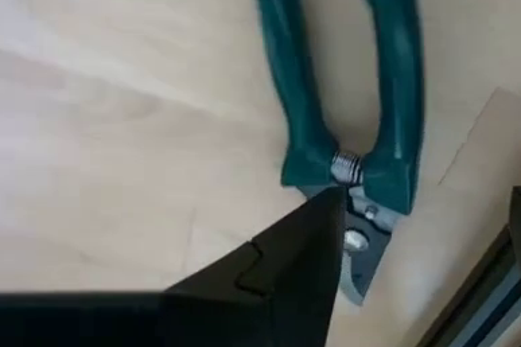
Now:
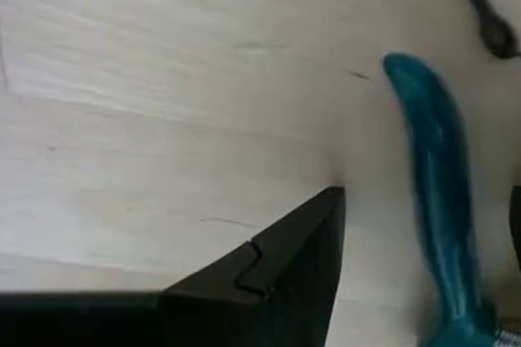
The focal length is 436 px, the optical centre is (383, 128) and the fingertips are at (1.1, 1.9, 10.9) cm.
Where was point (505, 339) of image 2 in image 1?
[338, 164]
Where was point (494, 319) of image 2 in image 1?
[336, 151]
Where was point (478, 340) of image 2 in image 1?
[320, 166]
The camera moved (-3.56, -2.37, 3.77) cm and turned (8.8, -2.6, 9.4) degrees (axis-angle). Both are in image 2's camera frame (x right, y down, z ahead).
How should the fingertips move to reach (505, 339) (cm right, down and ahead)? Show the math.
Match in image 1: (338, 164)
Lens distortion: small
Corrected for the turn = (338, 164) rotated by (-8.8, 2.6, -9.4) degrees = (369, 238)
Shift in x = 369 - 505 = -136 px
Pixels from centre = 369 - 383 = -14 px
Depth = (focal length * move right - pixels from centre * move ahead) / shift = (436 * (-3.56) - (-14) * 3.77) / (-136) = (-1552.16 - (-52.78)) / (-136) = -1499.38 / (-136) = 11.0 cm
Right of the camera = (x - centre x) * depth / focal length = (505 - 383) * 11.0 / 436 = 3.1 cm
Down from the camera = (y - centre y) * depth / focal length = (339 - 128) * 11.0 / 436 = 5.3 cm
Offset = (right, down, depth) - fingertips = (3.1, 5.3, 11.0) - (1.1, 1.9, 10.9) = (2.0, 3.4, 0.1) cm
Would closing now pinch that exact spot? no
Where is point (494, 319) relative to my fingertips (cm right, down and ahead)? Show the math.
Match in image 1: (336, 151)
Lens distortion: small
Corrected for the turn = (336, 151) rotated by (-8.8, 2.6, -9.4) degrees = (365, 225)
Shift in x = 365 - 494 = -129 px
Pixels from centre = 365 - 383 = -18 px
Depth = (focal length * move right - pixels from centre * move ahead) / shift = (436 * (-3.56) - (-18) * 3.77) / (-129) = (-1552.16 - (-67.86)) / (-129) = -1484.3 / (-129) = 11.5 cm
Right of the camera = (x - centre x) * depth / focal length = (494 - 383) * 11.5 / 436 = 2.9 cm
Down from the camera = (y - centre y) * depth / focal length = (319 - 128) * 11.5 / 436 = 5.0 cm
Offset = (right, down, depth) - fingertips = (2.9, 5.0, 11.5) - (1.1, 1.9, 10.9) = (1.8, 3.1, 0.6) cm
Would closing now pinch that exact spot? no
